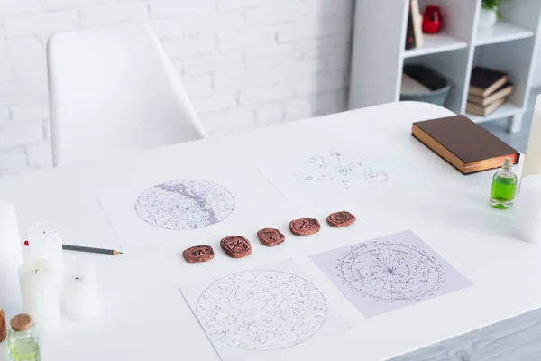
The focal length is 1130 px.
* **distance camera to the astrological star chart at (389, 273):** 1.6 m.
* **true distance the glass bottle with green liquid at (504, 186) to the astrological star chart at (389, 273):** 0.3 m.
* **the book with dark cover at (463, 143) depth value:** 1.9 m.
